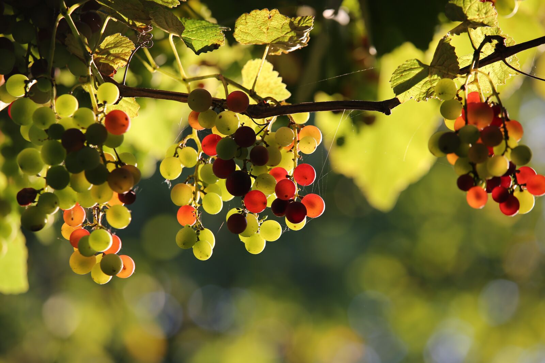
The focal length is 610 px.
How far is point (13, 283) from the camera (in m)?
0.626
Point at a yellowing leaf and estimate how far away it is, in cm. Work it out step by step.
Position in the image: (274, 30)
Endpoints: (235, 27), (309, 32)
Size in pixels = √((309 - 235)² + (32 - 27)²) = 74 px
True size ≈ 5.2 cm
Depth = focal length · true size / size in pixels = 610 · 5.2 / 74 = 42.9 cm
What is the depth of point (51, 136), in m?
0.373
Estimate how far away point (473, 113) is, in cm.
36.7
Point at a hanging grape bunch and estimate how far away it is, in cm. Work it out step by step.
Position in the image: (241, 175)
Endpoints: (161, 163), (312, 183)
Size in pixels = √((312 - 161)² + (183 - 163)²) = 152 px
True size ≈ 10.4 cm
Depth = focal length · true size / size in pixels = 610 · 10.4 / 152 = 41.7 cm
